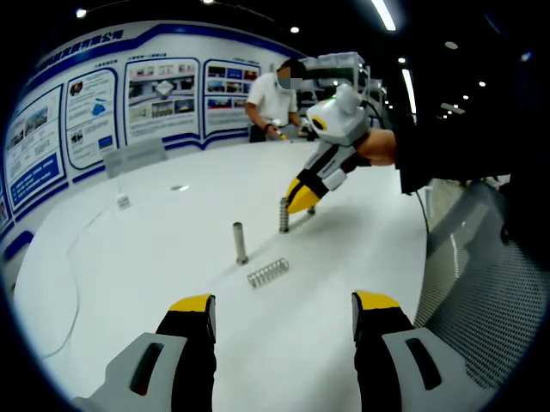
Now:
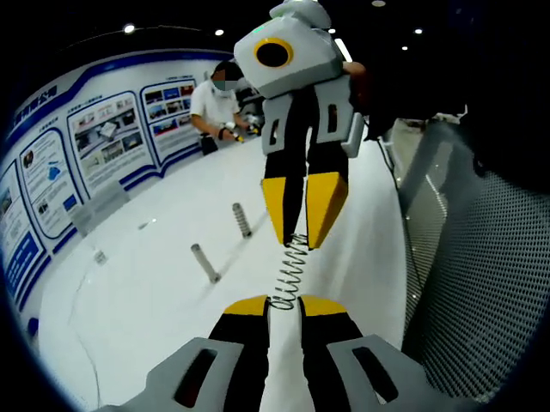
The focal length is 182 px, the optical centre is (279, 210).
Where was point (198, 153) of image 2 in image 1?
[244, 138]
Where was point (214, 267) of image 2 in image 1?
[246, 250]
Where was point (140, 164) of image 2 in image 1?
[185, 130]
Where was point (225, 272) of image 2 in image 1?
[253, 258]
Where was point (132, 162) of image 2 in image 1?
[178, 126]
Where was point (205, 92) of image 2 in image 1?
[267, 83]
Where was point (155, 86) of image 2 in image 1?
[220, 61]
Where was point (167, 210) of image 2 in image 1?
[205, 181]
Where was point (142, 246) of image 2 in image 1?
[172, 207]
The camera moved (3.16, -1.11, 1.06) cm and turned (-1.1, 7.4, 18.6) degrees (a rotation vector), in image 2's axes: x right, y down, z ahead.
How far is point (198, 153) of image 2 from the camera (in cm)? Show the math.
In image 1: (244, 138)
Lens distortion: too large to triangulate
Depth by eye ~ 245.6 cm
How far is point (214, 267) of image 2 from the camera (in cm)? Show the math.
In image 1: (246, 250)
Lens distortion: too large to triangulate
Depth by eye ~ 24.1 cm
